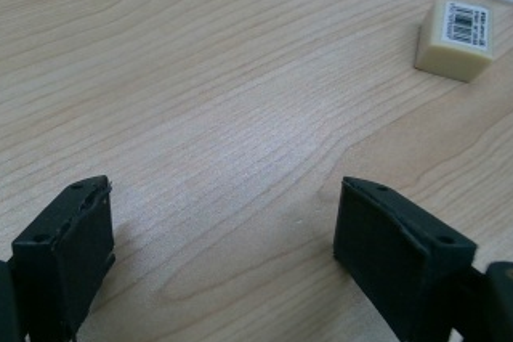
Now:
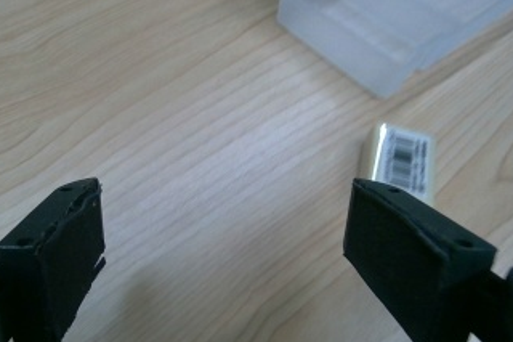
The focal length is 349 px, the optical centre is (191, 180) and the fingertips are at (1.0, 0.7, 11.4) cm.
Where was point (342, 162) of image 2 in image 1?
[403, 39]
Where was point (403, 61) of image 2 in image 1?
out of view
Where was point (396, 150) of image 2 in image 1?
[457, 16]
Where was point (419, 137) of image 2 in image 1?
[477, 9]
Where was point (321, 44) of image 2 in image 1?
out of view
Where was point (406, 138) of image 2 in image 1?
[465, 9]
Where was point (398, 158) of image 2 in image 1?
[459, 21]
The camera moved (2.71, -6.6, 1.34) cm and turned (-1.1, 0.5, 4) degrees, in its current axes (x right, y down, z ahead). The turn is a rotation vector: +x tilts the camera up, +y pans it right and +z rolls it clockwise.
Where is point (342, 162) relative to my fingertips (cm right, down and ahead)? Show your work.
Match in image 1: (403, 39)
Lens distortion: small
Corrected for the turn = (403, 39) rotated by (1.1, -0.5, -4) degrees = (390, 17)
Parallax in y = 17 − 162 = -145 px
Pixels from centre = 17 − 180 = -163 px
Depth = (focal length × move down − pixels from centre × move ahead) / parallax = (349 × (-6.6) − (-163) × 1.34) / (-145) = (-2303.4 − (-218.42)) / (-145) = -2084.98 / (-145) = 14.4 cm
Right of the camera = (x − centre x) × depth / focal length = (342 − 191) × 14.4 / 349 = 6.2 cm
Down from the camera = (y − centre y) × depth / focal length = (162 − 180) × 14.4 / 349 = -0.7 cm
From the fingertips = (right, down, depth) − fingertips = (6.2, -0.7, 14.4) − (1.0, 0.7, 11.4) = (5.2, -1.4, 3.0) cm
Between the fingers? no
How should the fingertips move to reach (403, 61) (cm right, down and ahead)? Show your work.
Match in image 1: out of view, so can't triangulate
Depth ≈ 14.1 cm
Right of the camera = (x − centre x) × depth / focal length = (403 − 191) × 14.1 / 349 = 8.6 cm
Down from the camera = (y − centre y) × depth / focal length = (61 − 180) × 14.1 / 349 = -4.8 cm
From the fingertips = (right, down, depth) − fingertips = (8.6, -4.8, 14.1) − (1.0, 0.7, 11.4) = (7.6, -5.5, 2.7) cm
Between the fingers? no
